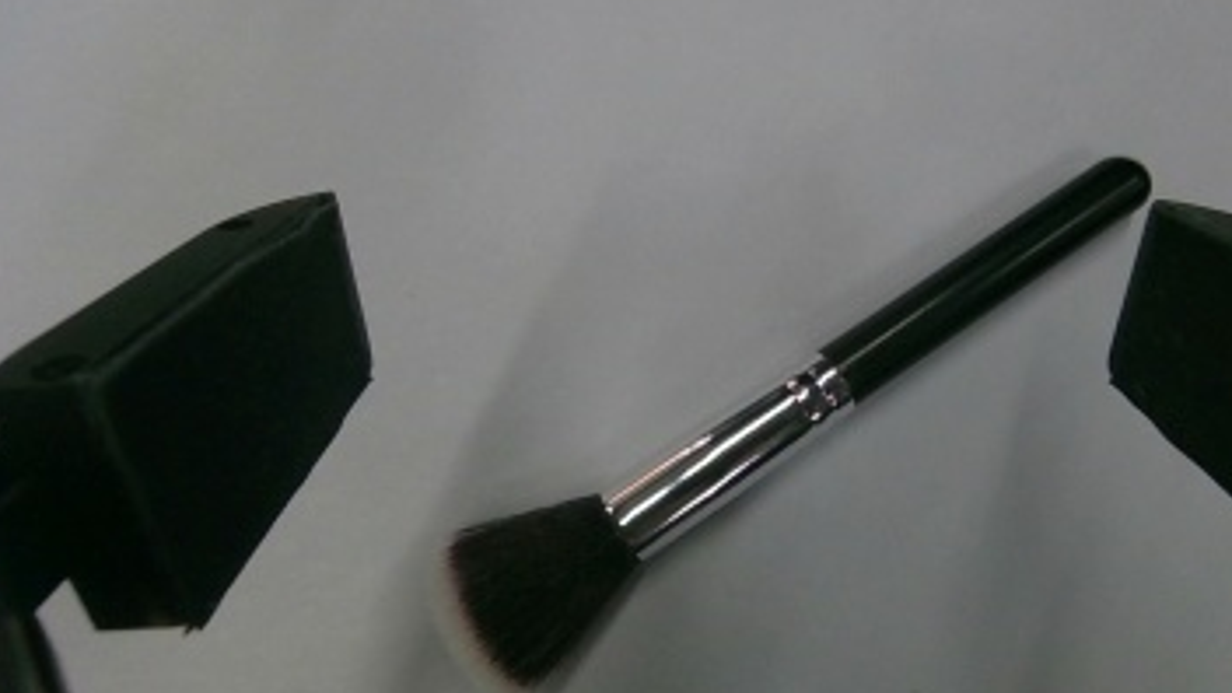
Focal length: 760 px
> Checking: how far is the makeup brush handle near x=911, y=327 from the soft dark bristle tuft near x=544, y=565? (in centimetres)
They're about 7.5 centimetres apart.
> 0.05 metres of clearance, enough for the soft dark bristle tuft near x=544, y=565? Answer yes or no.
Yes.
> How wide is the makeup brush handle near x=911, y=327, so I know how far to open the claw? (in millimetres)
10 millimetres, roughly.
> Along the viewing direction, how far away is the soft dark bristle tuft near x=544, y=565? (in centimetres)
The depth is 12.1 centimetres.
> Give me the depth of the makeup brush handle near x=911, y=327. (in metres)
The makeup brush handle near x=911, y=327 sits about 0.138 metres away.
